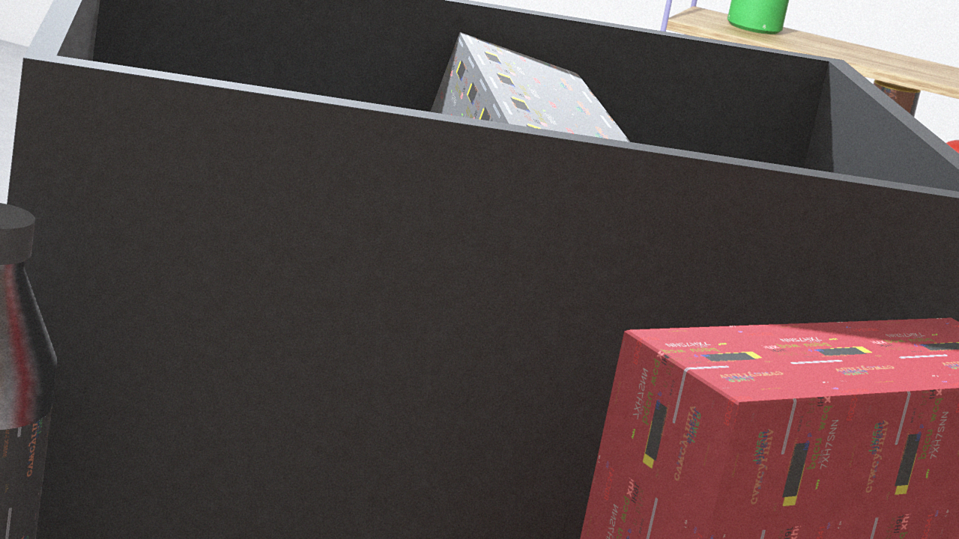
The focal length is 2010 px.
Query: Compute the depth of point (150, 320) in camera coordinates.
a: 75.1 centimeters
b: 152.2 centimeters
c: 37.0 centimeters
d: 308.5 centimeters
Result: a
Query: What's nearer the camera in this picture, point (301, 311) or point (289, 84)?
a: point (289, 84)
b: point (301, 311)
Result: b
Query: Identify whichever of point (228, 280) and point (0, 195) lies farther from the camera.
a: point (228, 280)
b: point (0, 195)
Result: b
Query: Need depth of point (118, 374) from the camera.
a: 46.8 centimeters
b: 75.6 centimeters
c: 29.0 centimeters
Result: b
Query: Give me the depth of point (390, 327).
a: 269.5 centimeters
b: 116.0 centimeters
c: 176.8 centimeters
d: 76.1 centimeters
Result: d
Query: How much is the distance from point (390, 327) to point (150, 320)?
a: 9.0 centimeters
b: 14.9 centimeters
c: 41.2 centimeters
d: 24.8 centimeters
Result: a
